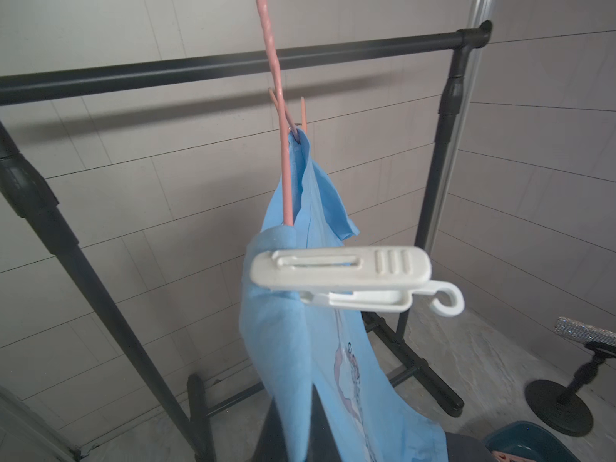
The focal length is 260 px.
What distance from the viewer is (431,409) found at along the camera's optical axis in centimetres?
61.3

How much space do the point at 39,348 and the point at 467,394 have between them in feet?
3.131

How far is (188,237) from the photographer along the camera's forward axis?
21.14 inches

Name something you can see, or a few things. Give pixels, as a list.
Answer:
- pink wire hanger (285, 153)
- white clothespin (340, 273)

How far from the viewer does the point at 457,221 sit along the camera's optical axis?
87.1 centimetres

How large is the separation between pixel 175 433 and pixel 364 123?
2.710ft

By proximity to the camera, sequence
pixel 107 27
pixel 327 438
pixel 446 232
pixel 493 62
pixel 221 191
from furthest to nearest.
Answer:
pixel 446 232 > pixel 493 62 > pixel 221 191 > pixel 107 27 > pixel 327 438

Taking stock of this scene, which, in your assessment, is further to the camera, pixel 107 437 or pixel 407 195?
pixel 407 195

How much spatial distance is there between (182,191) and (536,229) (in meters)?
0.857

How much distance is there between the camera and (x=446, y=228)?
2.976 ft

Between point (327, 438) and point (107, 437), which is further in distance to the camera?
point (107, 437)

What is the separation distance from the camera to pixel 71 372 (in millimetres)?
531

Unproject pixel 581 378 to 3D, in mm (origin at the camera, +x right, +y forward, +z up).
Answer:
(560, 543, -283)

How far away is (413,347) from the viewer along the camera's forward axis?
74.8cm

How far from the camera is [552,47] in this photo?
0.592 m

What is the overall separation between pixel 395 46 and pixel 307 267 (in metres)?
0.375

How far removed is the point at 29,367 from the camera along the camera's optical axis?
0.480 m

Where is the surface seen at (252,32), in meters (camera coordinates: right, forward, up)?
(-0.095, 0.443, 0.310)
